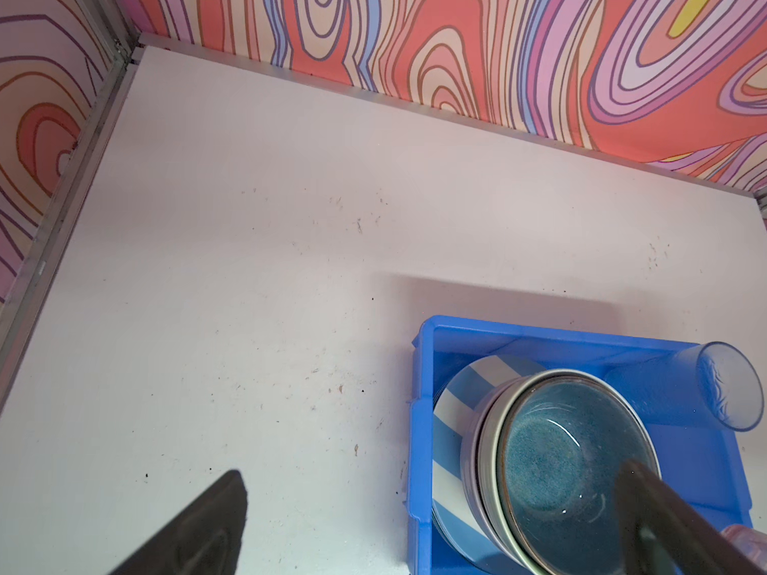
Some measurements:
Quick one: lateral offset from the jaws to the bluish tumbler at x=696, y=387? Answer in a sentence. The side offset from the fingertips to the bluish tumbler at x=696, y=387 works out to 28.6 cm to the right.
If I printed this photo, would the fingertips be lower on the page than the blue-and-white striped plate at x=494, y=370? Yes.
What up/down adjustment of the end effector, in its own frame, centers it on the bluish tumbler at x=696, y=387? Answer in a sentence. The up/down offset of the bluish tumbler at x=696, y=387 from the tool axis, in gripper coordinates, is 13.7 cm down.
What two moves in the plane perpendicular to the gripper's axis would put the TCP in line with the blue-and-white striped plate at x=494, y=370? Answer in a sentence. Aligning the claw with the blue-and-white striped plate at x=494, y=370 in gripper coordinates takes 9.9 cm to the right and 15.4 cm down.
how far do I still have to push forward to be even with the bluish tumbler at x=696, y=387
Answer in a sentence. The approach-axis offset between the TCP and the bluish tumbler at x=696, y=387 is 19.9 cm.
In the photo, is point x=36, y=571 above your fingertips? No.
